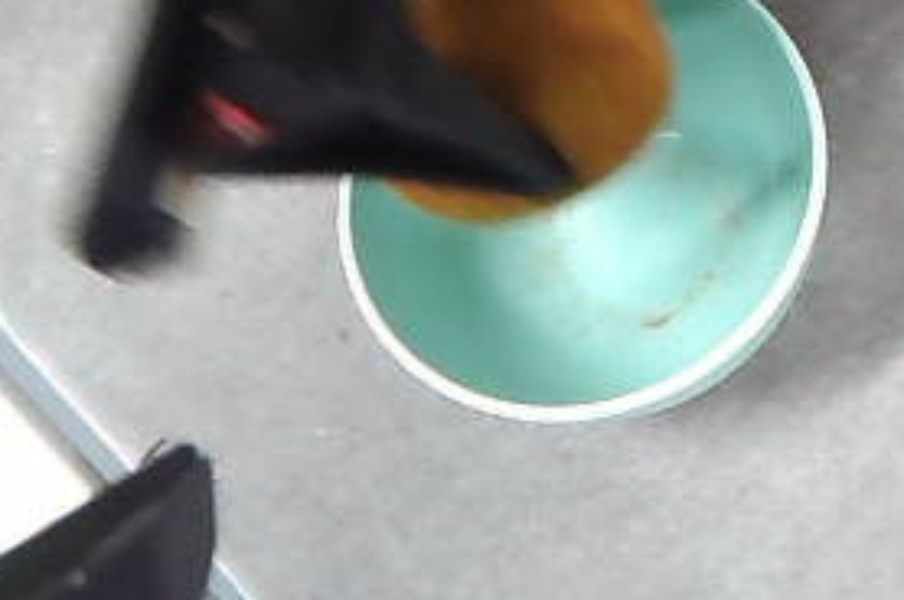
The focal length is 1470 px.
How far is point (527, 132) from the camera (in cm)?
27.9
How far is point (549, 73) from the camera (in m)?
0.28
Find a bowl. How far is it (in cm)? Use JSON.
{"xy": [618, 301], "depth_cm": 38.9}
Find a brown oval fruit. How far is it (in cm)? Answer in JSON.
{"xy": [553, 27], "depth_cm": 28.3}
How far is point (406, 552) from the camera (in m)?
0.38
